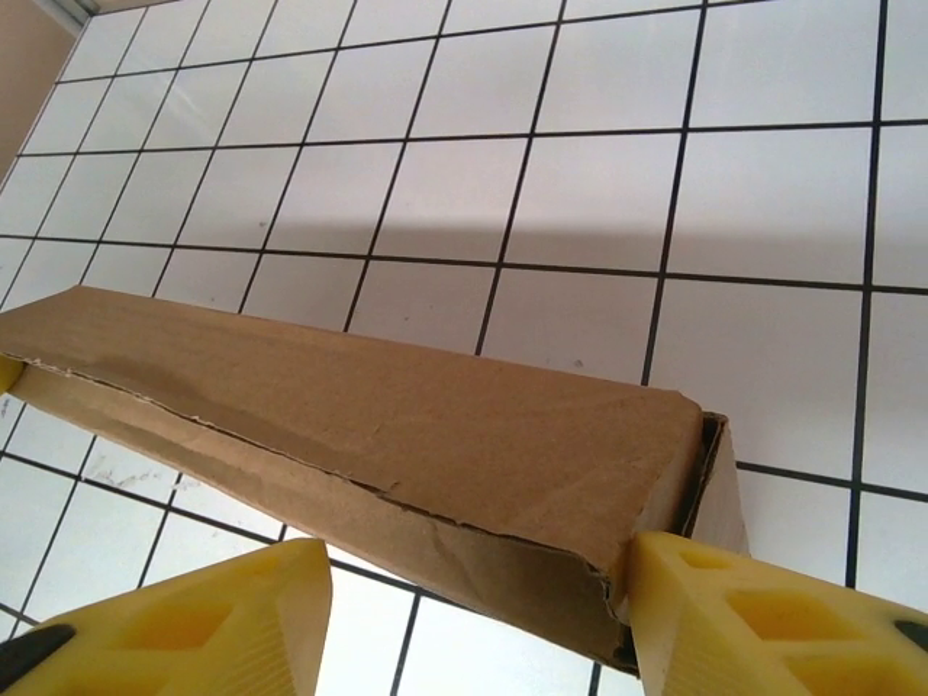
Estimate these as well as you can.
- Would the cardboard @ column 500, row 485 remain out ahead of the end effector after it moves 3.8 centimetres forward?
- no
